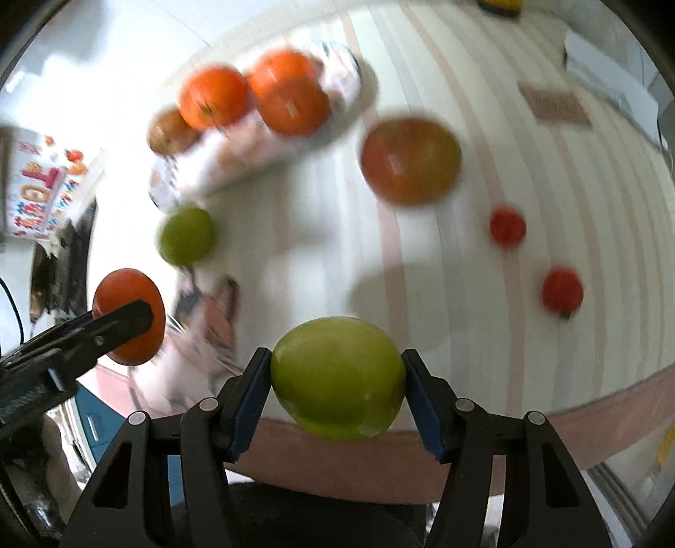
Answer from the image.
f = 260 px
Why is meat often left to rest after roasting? Resting helps the meat keep more of its juices when it is cut.
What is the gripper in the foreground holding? It is holding a round, yellow-green fruit between its two black jaws.
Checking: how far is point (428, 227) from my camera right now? About 6.7 inches.
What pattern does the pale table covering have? Stripes and a cartoon animal
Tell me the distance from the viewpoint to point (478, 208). About 6.2 inches.
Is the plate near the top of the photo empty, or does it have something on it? The plate has several round, fruit-like items on it.
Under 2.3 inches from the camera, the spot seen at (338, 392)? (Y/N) N.
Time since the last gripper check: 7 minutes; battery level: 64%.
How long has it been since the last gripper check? It has been 7 minutes since the last gripper check.
